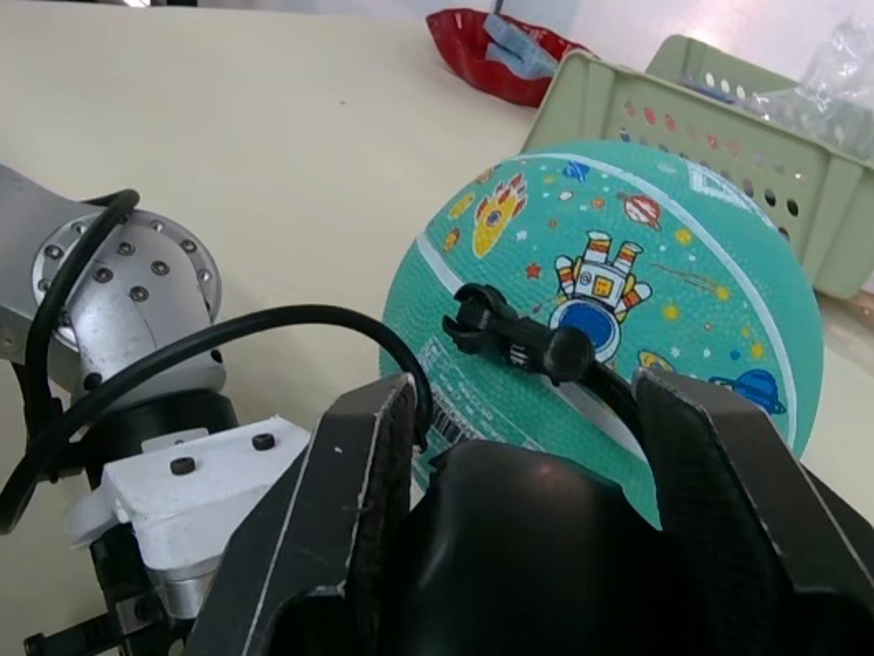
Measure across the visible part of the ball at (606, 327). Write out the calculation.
Real span ≈ 16.0 cm
Endpoints: (388, 295), (821, 360)
Span in the image = √((821 - 388)² + (360 - 295)²) = 438 px
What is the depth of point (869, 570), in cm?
5.9
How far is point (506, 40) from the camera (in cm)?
77.7
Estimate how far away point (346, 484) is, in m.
0.069
